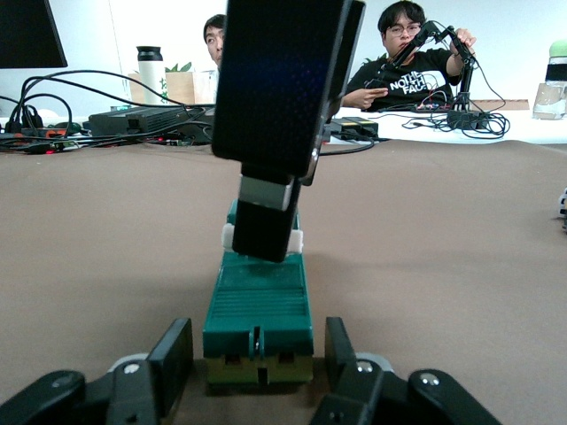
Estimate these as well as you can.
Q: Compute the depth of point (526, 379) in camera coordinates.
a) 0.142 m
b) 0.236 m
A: a
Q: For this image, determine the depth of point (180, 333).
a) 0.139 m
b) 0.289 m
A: a
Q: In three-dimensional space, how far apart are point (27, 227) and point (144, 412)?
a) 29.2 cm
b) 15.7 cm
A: a
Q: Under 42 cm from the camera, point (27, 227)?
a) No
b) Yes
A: b
